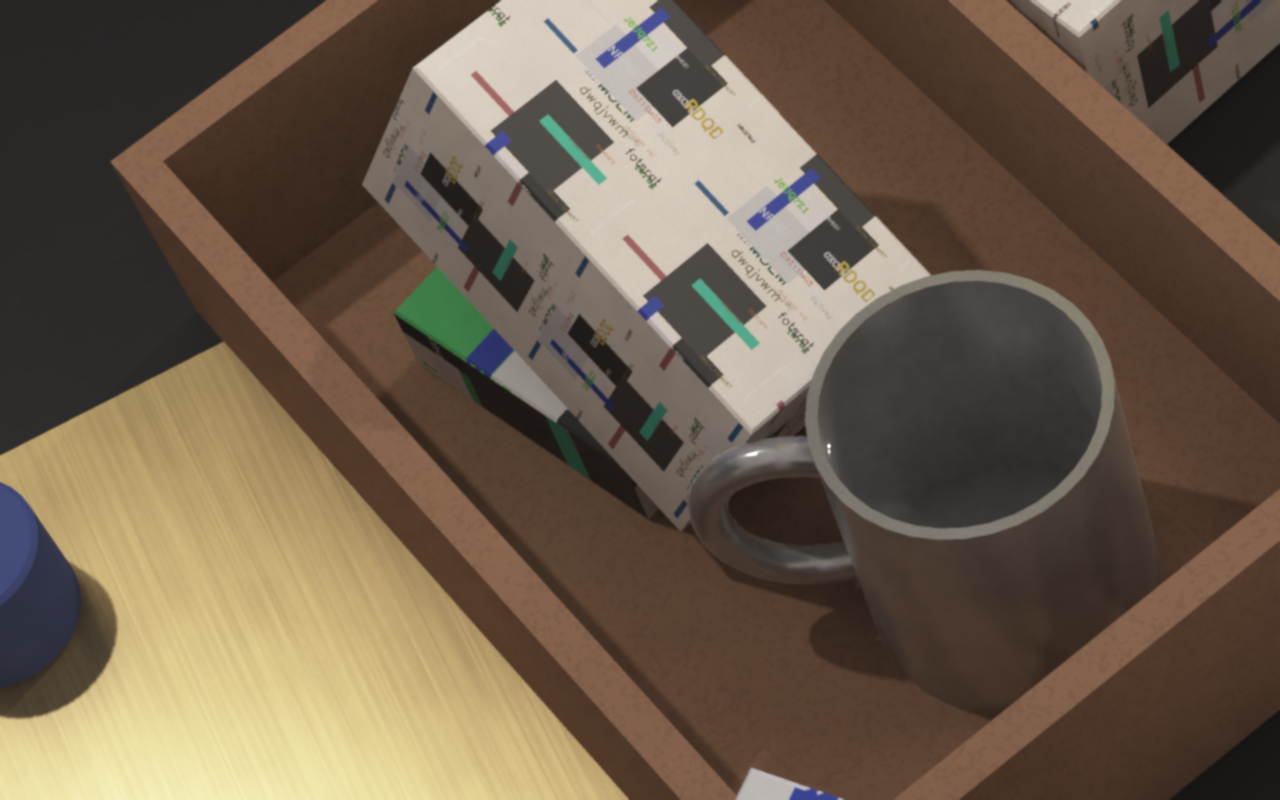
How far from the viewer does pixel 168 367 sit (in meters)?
1.216

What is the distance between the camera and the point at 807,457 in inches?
41.68

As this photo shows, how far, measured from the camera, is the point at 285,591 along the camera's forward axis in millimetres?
1170

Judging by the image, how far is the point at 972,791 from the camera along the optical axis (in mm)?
1013

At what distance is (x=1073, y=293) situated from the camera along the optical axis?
45.65 inches

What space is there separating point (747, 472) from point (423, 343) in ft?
0.471

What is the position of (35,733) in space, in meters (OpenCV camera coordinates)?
(-0.160, 0.089, 1.164)

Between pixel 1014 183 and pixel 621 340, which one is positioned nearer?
pixel 621 340

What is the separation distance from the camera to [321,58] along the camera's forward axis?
3.840 feet

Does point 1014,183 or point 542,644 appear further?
point 1014,183

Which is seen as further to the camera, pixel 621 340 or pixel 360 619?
pixel 360 619

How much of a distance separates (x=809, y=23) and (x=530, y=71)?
16.2 cm

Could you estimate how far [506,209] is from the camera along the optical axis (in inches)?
42.73

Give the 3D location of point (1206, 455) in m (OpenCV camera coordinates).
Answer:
(0.145, 0.014, 1.126)

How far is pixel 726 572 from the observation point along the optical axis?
1139 mm

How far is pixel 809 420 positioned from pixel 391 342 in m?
0.187

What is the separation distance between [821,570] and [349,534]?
14.2 centimetres

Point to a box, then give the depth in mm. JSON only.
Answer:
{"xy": [633, 226], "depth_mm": 1073}
